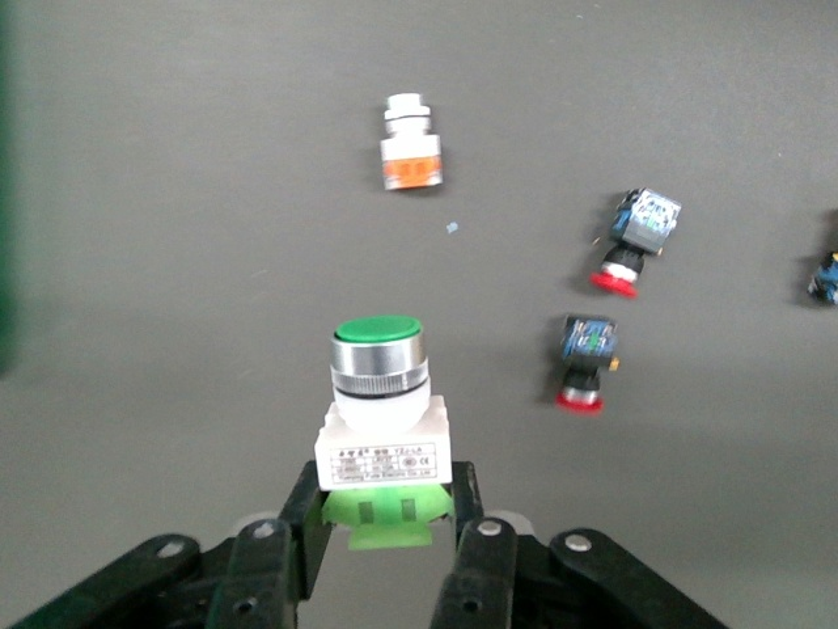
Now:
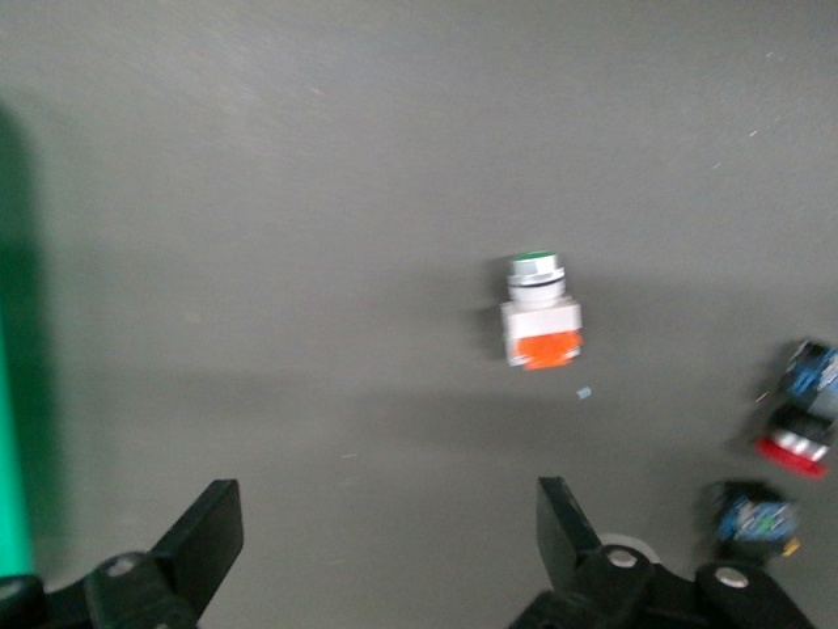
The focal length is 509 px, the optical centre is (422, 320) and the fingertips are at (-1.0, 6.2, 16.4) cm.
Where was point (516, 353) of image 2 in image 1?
[389, 173]
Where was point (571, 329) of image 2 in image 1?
[432, 155]
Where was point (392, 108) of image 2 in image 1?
out of view
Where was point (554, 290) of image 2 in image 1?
[421, 123]
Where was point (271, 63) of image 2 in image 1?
out of view
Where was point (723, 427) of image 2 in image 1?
[563, 264]
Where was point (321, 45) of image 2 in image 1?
out of view
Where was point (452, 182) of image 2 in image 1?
[344, 35]
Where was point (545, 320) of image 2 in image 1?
[411, 145]
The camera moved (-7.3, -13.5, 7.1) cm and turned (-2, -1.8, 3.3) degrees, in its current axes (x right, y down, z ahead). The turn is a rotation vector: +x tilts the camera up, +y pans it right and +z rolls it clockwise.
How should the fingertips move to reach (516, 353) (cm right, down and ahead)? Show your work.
Same point in image 1: (389, 173)
Lens distortion: small
With the camera's turn undone = (389, 173) rotated by (2, 1.8, -3.3) degrees = (396, 156)
Parallax in y = 156 - 353 = -197 px
Pixels from centre = 156 - 320 = -164 px
Depth = (focal length × move down - pixels from centre × move ahead) / parallax = (509 × (-13.5) - (-164) × 7.1) / (-197) = (-6871.5 - (-1164.4)) / (-197) = -5707.1 / (-197) = 29.0 cm
Right of the camera = (x - centre x) × depth / focal length = (516 - 422) × 29.0 / 509 = 5.4 cm
Down from the camera = (y - centre y) × depth / focal length = (353 - 320) × 29.0 / 509 = 1.9 cm
Offset = (right, down, depth) - fingertips = (5.4, 1.9, 29.0) - (-1.0, 6.2, 16.4) = (6.4, -4.3, 12.6) cm
Is that point where the fingertips would close? no
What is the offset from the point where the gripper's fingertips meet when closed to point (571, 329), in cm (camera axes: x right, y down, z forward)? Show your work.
Same point in image 1: (432, 155)
Lens distortion: small
With the camera's turn undone = (432, 155) rotated by (2, 1.8, -3.3) degrees = (438, 134)
Parallax in y = 134 - 329 = -195 px
Pixels from centre = 134 - 320 = -186 px
Depth = (focal length × move down - pixels from centre × move ahead) / parallax = (509 × (-13.5) - (-186) × 7.1) / (-195) = (-6871.5 - (-1320.6)) / (-195) = -5550.9 / (-195) = 28.5 cm
Right of the camera = (x - centre x) × depth / focal length = (571 - 422) × 28.5 / 509 = 8.3 cm
Down from the camera = (y - centre y) × depth / focal length = (329 - 320) × 28.5 / 509 = 0.5 cm
Offset = (right, down, depth) - fingertips = (8.3, 0.5, 28.5) - (-1.0, 6.2, 16.4) = (9.3, -5.7, 12.1) cm
Is that point where the fingertips would close? no
